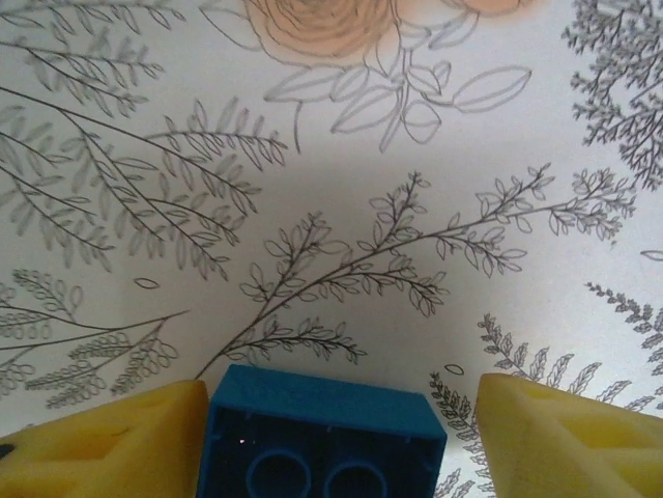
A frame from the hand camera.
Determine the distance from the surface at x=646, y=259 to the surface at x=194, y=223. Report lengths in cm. 11.5 centimetres
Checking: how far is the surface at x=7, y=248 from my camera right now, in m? 0.096 metres
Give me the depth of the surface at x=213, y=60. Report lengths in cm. 9.4 centimetres
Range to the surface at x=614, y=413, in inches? 2.8 inches
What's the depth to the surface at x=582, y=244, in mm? 102 millimetres
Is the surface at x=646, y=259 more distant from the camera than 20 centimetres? no
